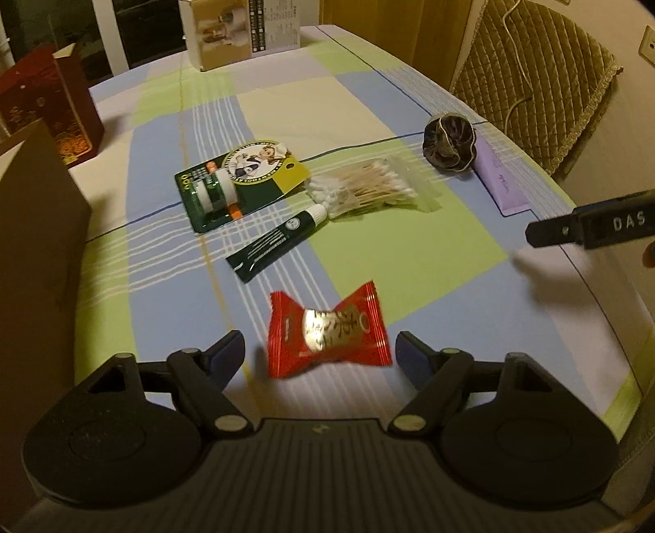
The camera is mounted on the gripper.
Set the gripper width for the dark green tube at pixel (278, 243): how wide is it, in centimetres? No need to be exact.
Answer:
It's about 2 centimetres across.
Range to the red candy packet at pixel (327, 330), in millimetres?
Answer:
Roughly 168 millimetres from the viewpoint.
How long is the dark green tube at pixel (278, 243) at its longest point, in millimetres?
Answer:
83 millimetres, roughly.
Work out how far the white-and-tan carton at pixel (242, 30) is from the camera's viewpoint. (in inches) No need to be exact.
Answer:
It's 15 inches away.
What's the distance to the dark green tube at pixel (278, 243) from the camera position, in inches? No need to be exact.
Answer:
Estimated at 9 inches.
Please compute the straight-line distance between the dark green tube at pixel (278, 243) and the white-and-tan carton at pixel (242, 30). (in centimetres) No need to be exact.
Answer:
approx 40 centimetres
